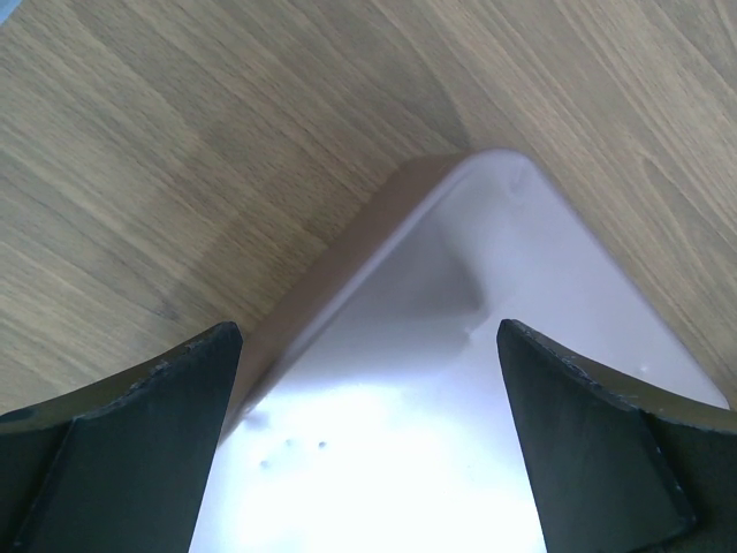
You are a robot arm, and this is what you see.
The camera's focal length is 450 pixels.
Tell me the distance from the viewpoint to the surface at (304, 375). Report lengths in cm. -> Approximately 14.8 centimeters.
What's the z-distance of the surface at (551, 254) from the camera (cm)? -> Approximately 16.5 centimeters.
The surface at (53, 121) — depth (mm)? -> Approximately 171 millimeters.
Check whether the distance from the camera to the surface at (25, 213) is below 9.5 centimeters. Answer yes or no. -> No.
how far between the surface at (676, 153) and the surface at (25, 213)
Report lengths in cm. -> Approximately 32.0 centimeters.
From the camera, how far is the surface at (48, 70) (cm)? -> Approximately 16.8 centimeters.
